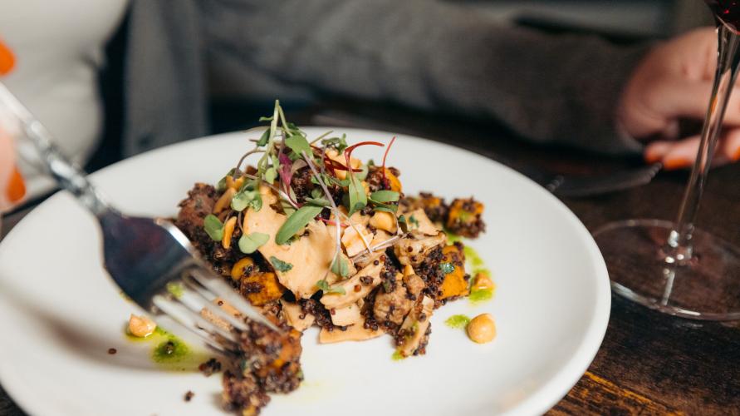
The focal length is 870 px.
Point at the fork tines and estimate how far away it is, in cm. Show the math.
Pixel: (203, 306)
Edge pixels: (167, 286), (278, 329)
Apparent size = √((278 - 167)² + (329 - 286)²) = 119 px
Actual size ≈ 4.0 cm
Depth = focal length × actual size / apparent size = 870 × 4.0 / 119 = 29.2 cm
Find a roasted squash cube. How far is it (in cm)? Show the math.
Pixel: (453, 273)
Edge pixels: (452, 245), (453, 296)
Apparent size = √((453 - 452)² + (296 - 245)²) = 51 px
Actual size ≈ 2.0 cm
Depth = focal length × actual size / apparent size = 870 × 2.0 / 51 = 34.1 cm
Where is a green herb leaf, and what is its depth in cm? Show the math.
Pixel: (296, 222)
Edge pixels: (275, 241), (321, 206)
Apparent size = √((321 - 275)² + (241 - 206)²) = 58 px
Actual size ≈ 2.2 cm
Depth = focal length × actual size / apparent size = 870 × 2.2 / 58 = 33.0 cm
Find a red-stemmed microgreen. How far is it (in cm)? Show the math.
Pixel: (384, 162)
Edge pixels: (384, 186), (394, 136)
Apparent size = √((394 - 384)² + (186 - 136)²) = 51 px
Actual size ≈ 2.1 cm
Depth = focal length × actual size / apparent size = 870 × 2.1 / 51 = 35.8 cm
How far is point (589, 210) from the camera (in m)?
0.425
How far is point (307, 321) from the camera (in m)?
0.322
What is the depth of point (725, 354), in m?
0.331
